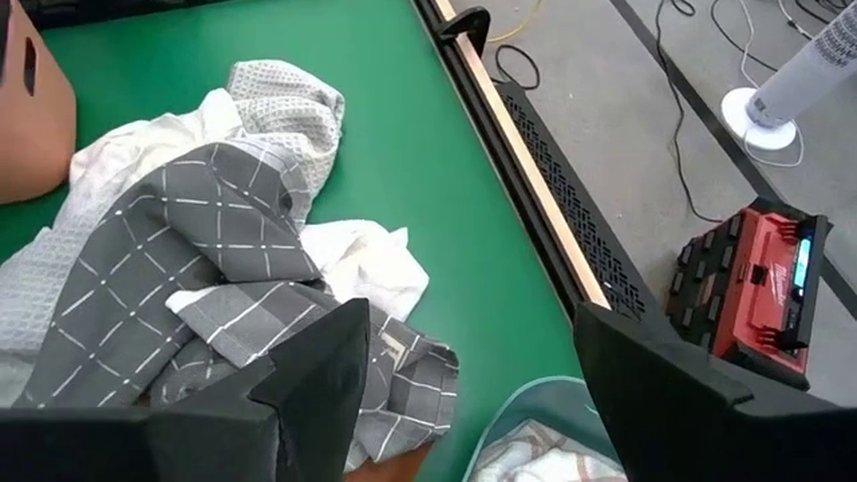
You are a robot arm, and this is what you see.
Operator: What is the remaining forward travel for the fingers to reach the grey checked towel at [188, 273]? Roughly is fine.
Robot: 0.19 metres.
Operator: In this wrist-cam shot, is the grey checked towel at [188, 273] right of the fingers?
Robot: No.
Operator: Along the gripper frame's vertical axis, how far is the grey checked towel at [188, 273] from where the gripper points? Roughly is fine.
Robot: Down by 0.08 metres.
